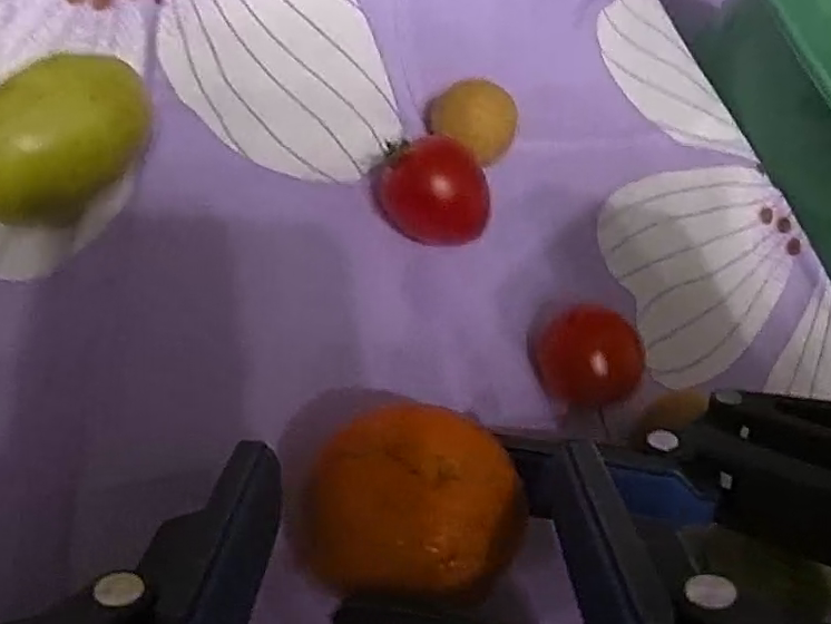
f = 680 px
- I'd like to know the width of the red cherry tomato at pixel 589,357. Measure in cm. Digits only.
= 2.8
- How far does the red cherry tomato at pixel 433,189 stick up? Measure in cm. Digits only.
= 2.1
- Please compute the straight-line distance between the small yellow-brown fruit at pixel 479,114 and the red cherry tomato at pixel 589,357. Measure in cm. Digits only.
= 7.8
